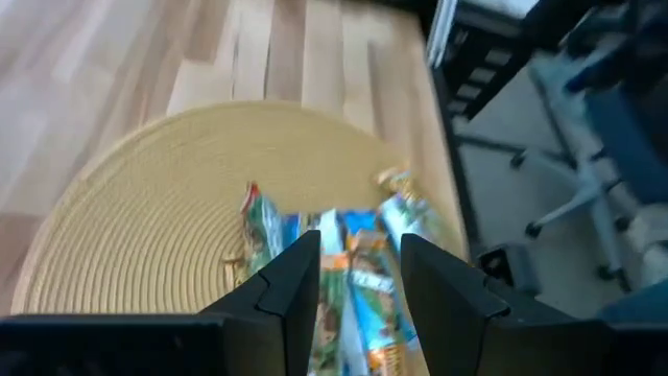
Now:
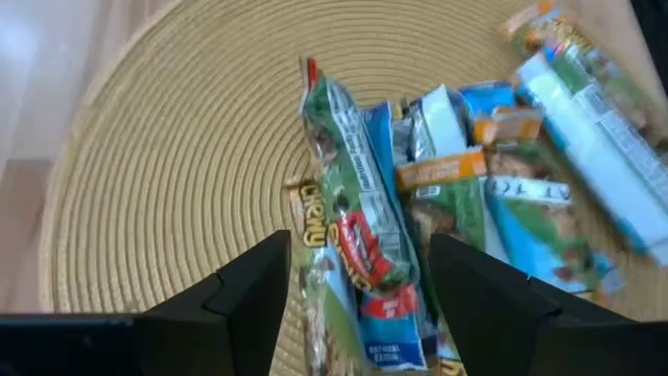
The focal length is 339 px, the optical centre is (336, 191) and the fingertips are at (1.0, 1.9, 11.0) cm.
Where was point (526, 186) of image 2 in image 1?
[370, 278]
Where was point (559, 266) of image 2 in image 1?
[383, 328]
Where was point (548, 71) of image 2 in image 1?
[396, 209]
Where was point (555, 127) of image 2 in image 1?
[396, 243]
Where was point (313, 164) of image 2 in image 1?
[246, 249]
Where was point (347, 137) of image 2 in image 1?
[269, 235]
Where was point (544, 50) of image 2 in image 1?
[396, 196]
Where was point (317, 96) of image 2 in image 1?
[254, 207]
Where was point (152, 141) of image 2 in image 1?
[128, 215]
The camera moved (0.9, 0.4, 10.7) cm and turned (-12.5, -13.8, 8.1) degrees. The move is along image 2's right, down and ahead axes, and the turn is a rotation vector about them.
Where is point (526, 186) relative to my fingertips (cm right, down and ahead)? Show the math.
Match in image 1: (370, 278)
Lens distortion: small
Corrected for the turn = (370, 278) rotated by (12.5, 13.8, -8.1) degrees = (461, 193)
Disparity in x = 461 - 526 = -65 px
Pixels from centre = 461 - 336 = 125 px
Depth = (focal length * move right - pixels from centre * move ahead) / disparity = (339 * 0.9 - 125 * 10.7) / (-65) = (305.1 - 1337.5) / (-65) = -1032.4 / (-65) = 15.9 cm
Right of the camera = (x - centre x) * depth / focal length = (526 - 336) * 15.9 / 339 = 8.9 cm
Down from the camera = (y - centre y) * depth / focal length = (186 - 191) * 15.9 / 339 = -0.2 cm
From the fingertips = (right, down, depth) - fingertips = (8.9, -0.2, 15.9) - (1.0, 1.9, 11.0) = (7.9, -2.1, 4.9) cm
Between the fingers? no
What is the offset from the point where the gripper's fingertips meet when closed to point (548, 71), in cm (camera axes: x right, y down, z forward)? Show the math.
Match in image 1: (396, 209)
Lens distortion: small
Corrected for the turn = (396, 209) rotated by (12.5, 13.8, -8.1) degrees = (484, 117)
Disparity in x = 484 - 548 = -64 px
Pixels from centre = 484 - 336 = 148 px
Depth = (focal length * move right - pixels from centre * move ahead) / disparity = (339 * 0.9 - 148 * 10.7) / (-64) = (305.1 - 1583.6) / (-64) = -1278.5 / (-64) = 20.0 cm
Right of the camera ~ 12.7 cm
Down from the camera ~ -7.2 cm
From the fingertips = (right, down, depth) - fingertips = (12.7, -7.2, 20.0) - (1.0, 1.9, 11.0) = (11.7, -9.1, 9.0) cm
Between the fingers? no
